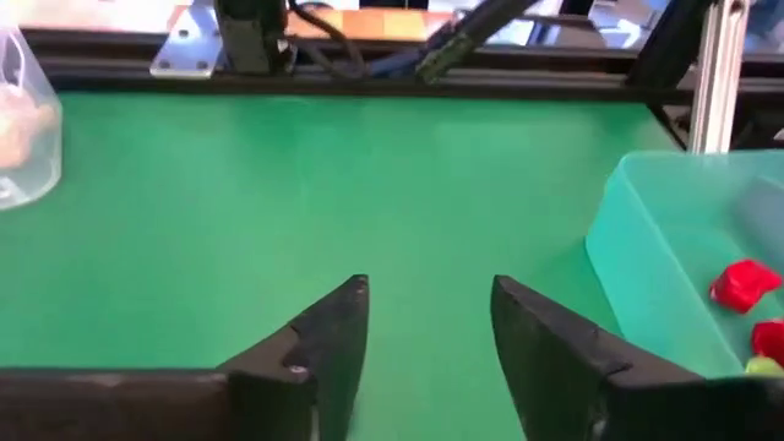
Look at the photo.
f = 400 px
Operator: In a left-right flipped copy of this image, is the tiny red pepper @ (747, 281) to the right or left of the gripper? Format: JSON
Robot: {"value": "left"}
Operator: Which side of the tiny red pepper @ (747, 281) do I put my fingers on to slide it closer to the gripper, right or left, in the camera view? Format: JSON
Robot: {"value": "right"}
